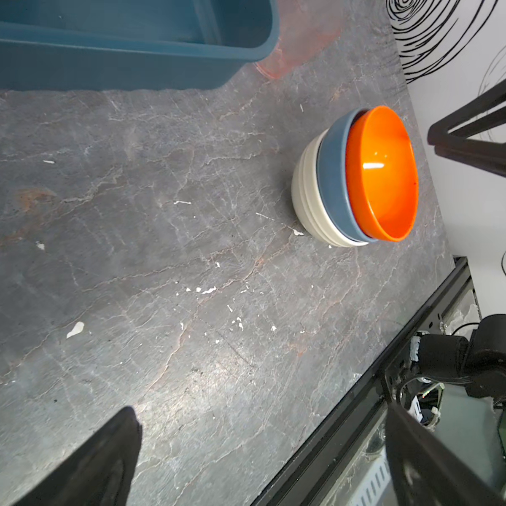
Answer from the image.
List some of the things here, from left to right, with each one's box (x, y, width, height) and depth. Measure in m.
1. white bowl: [292, 129, 75, 118], 0.267 m
2. blue bowl: [317, 108, 60, 134], 0.241 m
3. orange bowl: [346, 106, 72, 136], 0.294 m

